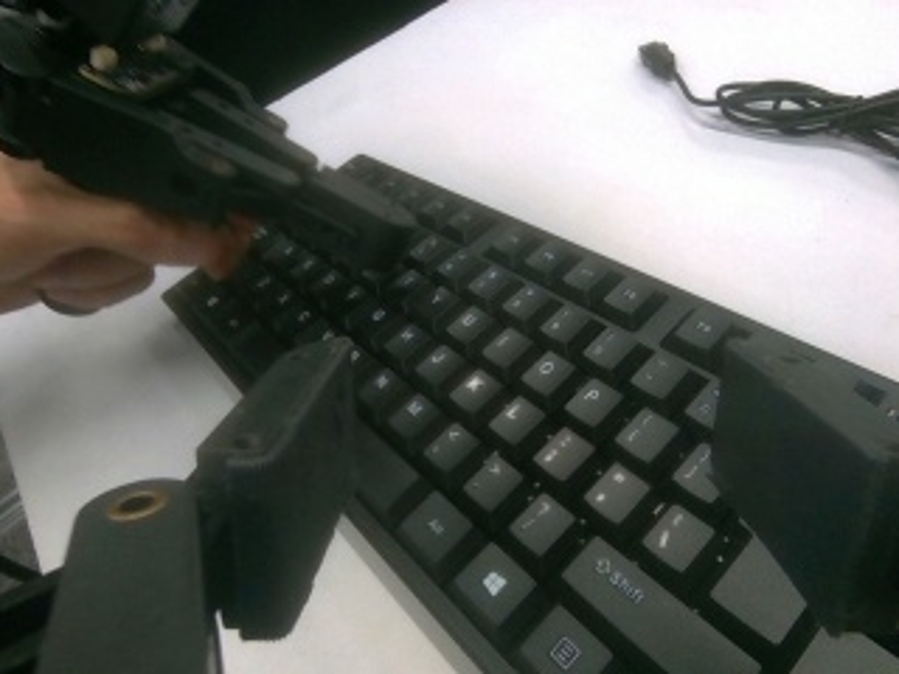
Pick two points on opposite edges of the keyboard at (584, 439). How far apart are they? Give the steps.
Real size ≈ 12.7 cm
Edge pixels: (410, 589), (734, 311)
Size in pixels = √((734 − 410)² + (589 − 311)²) = 427 px
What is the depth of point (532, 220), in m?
0.287
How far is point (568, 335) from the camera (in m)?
0.201
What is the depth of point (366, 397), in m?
0.207
